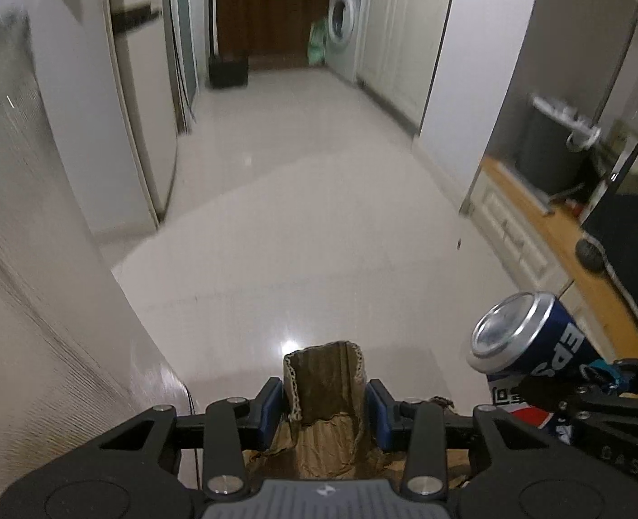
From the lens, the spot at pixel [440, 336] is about 32.4 inches away.
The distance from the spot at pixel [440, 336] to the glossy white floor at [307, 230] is 20.1 inches.
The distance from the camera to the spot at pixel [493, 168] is 38.1 inches.
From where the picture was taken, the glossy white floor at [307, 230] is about 41.5 inches away.
